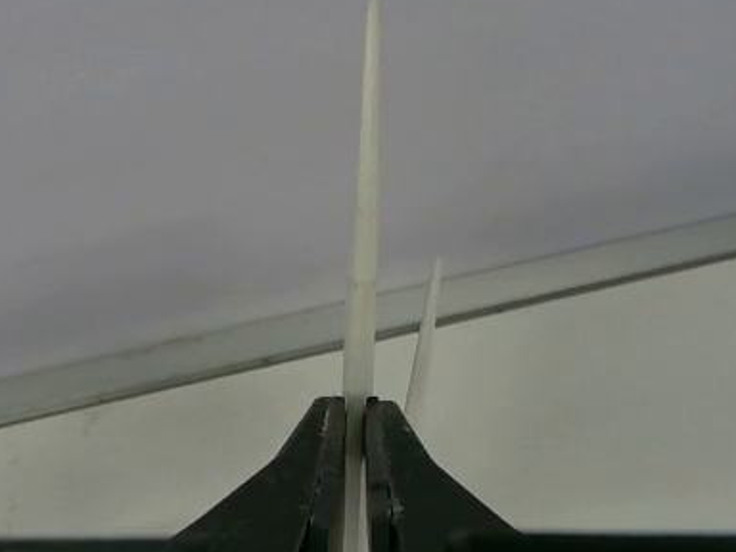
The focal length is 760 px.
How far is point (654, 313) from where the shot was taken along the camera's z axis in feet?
1.147

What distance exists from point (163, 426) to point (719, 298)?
263 millimetres

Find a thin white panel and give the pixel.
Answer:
(365, 200)

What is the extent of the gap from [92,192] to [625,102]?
209mm

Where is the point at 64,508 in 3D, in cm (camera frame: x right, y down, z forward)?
(-13.2, 10.2, 32.1)

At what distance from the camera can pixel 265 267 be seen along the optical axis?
1.113 feet

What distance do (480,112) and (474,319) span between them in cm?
10.7

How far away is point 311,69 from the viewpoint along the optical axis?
26.0 centimetres

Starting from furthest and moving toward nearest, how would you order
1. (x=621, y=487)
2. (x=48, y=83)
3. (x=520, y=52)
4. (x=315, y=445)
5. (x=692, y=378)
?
(x=692, y=378) → (x=621, y=487) → (x=520, y=52) → (x=48, y=83) → (x=315, y=445)

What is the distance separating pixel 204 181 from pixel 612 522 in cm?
20.7

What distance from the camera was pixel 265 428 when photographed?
335 mm

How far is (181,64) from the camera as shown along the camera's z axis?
0.248m

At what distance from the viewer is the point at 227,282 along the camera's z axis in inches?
13.51

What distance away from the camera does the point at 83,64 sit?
0.788ft

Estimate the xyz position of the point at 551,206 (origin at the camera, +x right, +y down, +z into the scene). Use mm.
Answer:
(83, -31, 345)

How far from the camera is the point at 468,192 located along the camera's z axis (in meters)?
0.327

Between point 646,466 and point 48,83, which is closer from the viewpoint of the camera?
point 48,83

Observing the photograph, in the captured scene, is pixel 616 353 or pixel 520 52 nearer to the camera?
pixel 520 52
